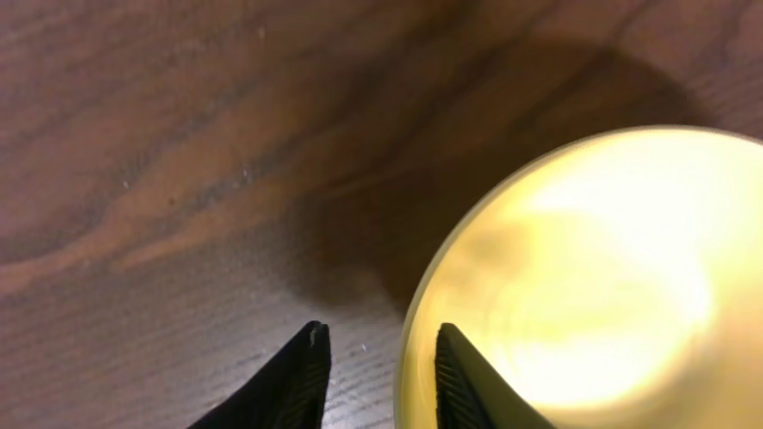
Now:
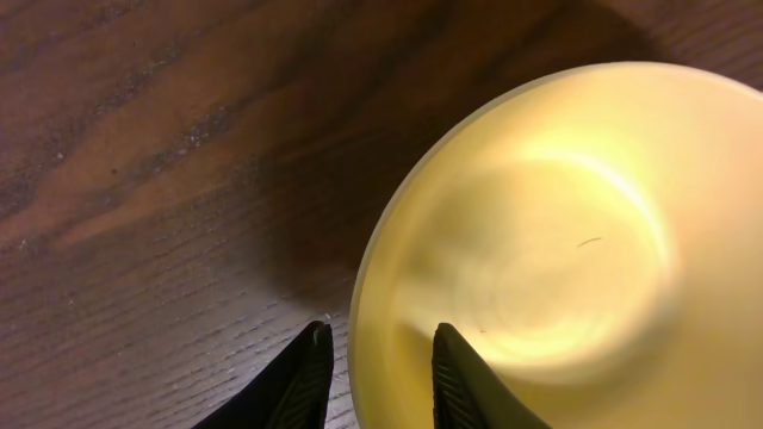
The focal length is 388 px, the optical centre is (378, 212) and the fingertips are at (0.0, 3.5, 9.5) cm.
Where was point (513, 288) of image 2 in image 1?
[547, 329]
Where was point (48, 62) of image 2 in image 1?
[121, 100]
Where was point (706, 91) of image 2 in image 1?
[743, 156]
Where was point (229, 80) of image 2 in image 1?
[281, 120]
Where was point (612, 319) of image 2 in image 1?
[644, 366]
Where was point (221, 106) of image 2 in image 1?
[272, 144]
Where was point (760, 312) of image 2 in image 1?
out of view
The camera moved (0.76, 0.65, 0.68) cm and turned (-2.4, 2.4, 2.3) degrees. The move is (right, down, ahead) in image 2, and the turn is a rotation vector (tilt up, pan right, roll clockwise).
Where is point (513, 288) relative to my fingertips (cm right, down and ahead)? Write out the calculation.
Same point in image 1: (547, 329)
Lens distortion: small
Without the rotation = (547, 329) rotated by (2.4, -2.4, -2.3) degrees = (530, 303)
Parallax in x = 530 - 513 = 17 px
Pixels from centre = 530 - 378 = 152 px
Depth = (focal length * move right - pixels from centre * move ahead) / parallax = (388 * 0.76 - 152 * 0.68) / 17 = (294.88 - 103.36) / 17 = 191.52 / 17 = 11.3 cm
Right of the camera = (x - centre x) * depth / focal length = (513 - 378) * 11.3 / 388 = 3.9 cm
Down from the camera = (y - centre y) * depth / focal length = (288 - 212) * 11.3 / 388 = 2.2 cm
From the fingertips = (right, down, depth) - fingertips = (3.9, 2.2, 11.3) - (0.0, 3.5, 9.5) = (3.9, -1.3, 1.8) cm
Between the fingers? no
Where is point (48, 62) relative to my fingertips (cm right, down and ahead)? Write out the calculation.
Same point in image 1: (121, 100)
Lens distortion: small
Without the rotation = (121, 100) rotated by (2.4, -2.4, -2.3) degrees = (89, 90)
Parallax in x = 89 - 48 = 41 px
Pixels from centre = 89 - 378 = -289 px
Depth = (focal length * move right - pixels from centre * move ahead) / parallax = (388 * 0.76 - (-289) * 0.68) / 41 = (294.88 - (-196.52)) / 41 = 491.4 / 41 = 12.0 cm
Right of the camera = (x - centre x) * depth / focal length = (48 - 378) * 12.0 / 388 = -10.2 cm
Down from the camera = (y - centre y) * depth / focal length = (62 - 212) * 12.0 / 388 = -4.6 cm
From the fingertips = (right, down, depth) - fingertips = (-10.2, -4.6, 12.0) - (0.0, 3.5, 9.5) = (-10.2, -8.1, 2.5) cm
Between the fingers? no
